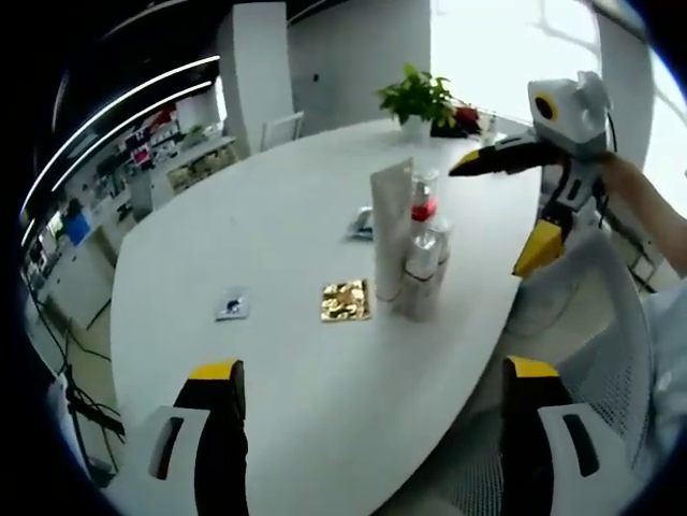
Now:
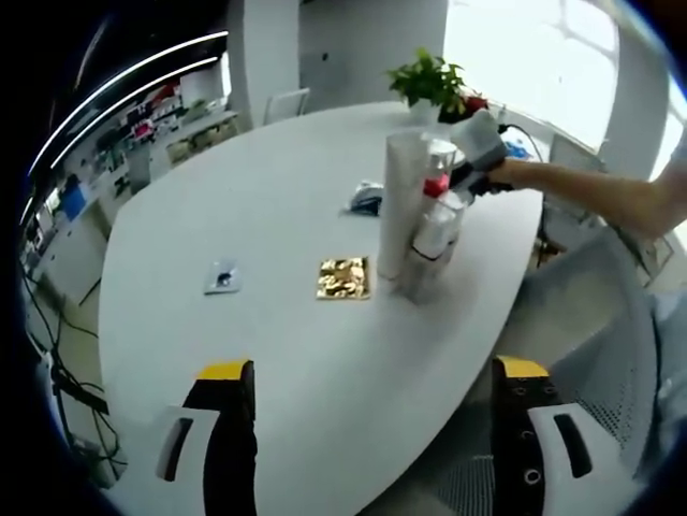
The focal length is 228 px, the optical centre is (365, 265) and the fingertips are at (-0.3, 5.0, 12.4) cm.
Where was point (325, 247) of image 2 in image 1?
[326, 272]
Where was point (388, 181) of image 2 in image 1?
[376, 211]
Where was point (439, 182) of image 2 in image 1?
[426, 207]
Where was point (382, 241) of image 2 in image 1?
[377, 266]
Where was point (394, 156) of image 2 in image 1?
[379, 188]
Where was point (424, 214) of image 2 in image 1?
[414, 238]
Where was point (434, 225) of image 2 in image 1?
[423, 248]
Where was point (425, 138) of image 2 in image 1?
[408, 169]
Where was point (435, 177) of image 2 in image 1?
[422, 203]
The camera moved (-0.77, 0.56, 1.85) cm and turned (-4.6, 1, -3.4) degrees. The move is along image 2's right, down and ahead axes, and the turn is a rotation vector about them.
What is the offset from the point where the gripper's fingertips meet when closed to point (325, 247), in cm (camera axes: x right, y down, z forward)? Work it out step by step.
Same point in image 1: (326, 272)
Lens distortion: small
Without the rotation = (326, 272) rotated by (4.6, -1, 3.4) degrees = (322, 251)
Disparity in y = 251 - 247 = 4 px, too small to triangulate
Depth by eye ≈ 32.1 cm
Right of the camera ≈ -5.8 cm
Down from the camera ≈ -2.5 cm
Offset = (right, down, depth) - fingertips = (-5.8, -2.5, 32.1) - (-0.3, 5.0, 12.4) = (-5.5, -7.5, 19.7) cm
If I closed now, would that point be between the fingertips? no
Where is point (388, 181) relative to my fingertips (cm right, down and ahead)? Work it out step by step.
Same point in image 1: (376, 211)
Lens distortion: too large to triangulate
Depth by eye ≈ 15.7 cm
Right of the camera ≈ 1.6 cm
Down from the camera ≈ -6.1 cm
Offset = (right, down, depth) - fingertips = (1.6, -6.1, 15.7) - (-0.3, 5.0, 12.4) = (1.9, -11.1, 3.3) cm
If I closed now, would that point be between the fingertips? no
